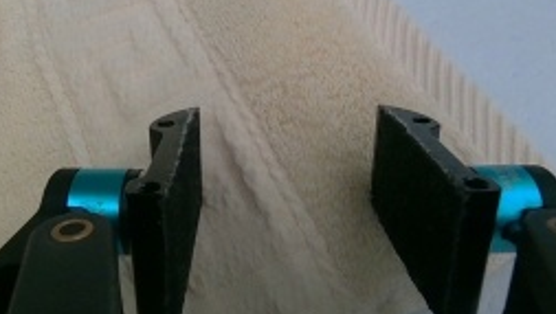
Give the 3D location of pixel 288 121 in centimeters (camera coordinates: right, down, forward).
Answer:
(0.3, -0.9, 12.0)

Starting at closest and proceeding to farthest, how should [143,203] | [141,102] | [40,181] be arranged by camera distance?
[143,203]
[40,181]
[141,102]

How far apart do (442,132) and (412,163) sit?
4.1 cm

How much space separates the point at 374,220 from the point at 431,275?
0.84 inches

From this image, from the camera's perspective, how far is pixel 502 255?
9.1 cm

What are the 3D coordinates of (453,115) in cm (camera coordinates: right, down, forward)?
(4.3, -1.0, 12.0)

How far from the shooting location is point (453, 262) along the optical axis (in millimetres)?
70

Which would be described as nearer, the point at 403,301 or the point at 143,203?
the point at 143,203

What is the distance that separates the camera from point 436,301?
0.07m

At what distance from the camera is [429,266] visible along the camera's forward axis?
76mm

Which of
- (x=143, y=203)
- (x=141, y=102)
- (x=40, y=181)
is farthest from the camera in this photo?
(x=141, y=102)

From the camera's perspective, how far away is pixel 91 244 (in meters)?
0.06

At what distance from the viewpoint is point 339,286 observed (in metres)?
0.10

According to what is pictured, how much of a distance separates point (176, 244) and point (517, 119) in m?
0.09

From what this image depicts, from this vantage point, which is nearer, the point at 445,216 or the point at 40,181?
the point at 445,216

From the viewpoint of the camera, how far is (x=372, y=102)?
115 millimetres

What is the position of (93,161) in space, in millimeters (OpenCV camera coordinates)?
(-41, 1, 102)

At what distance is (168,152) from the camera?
7.7 centimetres

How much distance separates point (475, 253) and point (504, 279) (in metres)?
0.02

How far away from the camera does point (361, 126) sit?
106mm

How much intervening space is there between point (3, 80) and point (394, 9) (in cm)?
11.1
